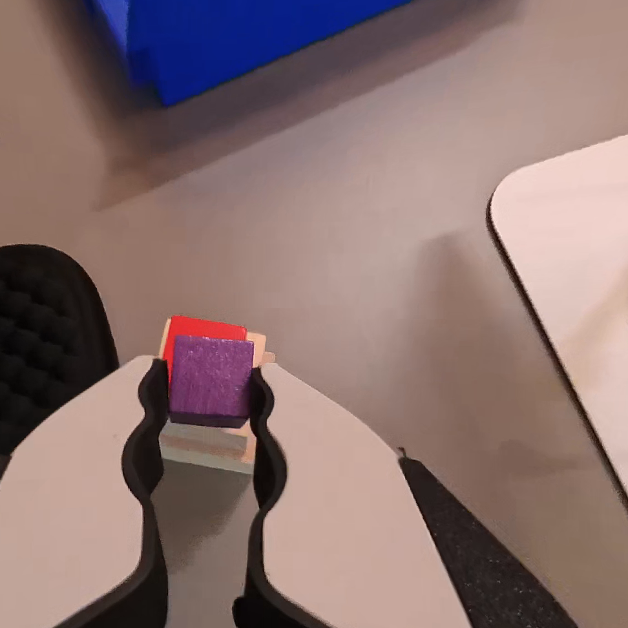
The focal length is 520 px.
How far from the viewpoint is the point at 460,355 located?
0.977 feet

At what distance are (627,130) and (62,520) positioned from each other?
0.383 meters

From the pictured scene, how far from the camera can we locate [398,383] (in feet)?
0.943

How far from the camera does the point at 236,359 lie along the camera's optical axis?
0.416 ft

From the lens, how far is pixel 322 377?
0.283 meters

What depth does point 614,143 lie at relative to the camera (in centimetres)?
35.5

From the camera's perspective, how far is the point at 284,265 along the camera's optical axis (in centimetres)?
30.6

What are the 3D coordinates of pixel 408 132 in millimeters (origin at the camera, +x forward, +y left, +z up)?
(349, -50, 102)

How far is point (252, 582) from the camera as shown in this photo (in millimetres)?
67

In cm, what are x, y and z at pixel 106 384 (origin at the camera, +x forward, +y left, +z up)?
(10.5, 4.5, -1.5)

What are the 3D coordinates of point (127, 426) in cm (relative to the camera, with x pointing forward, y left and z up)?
(9.3, 3.6, -2.2)

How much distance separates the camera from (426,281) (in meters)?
0.313

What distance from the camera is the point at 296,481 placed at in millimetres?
86
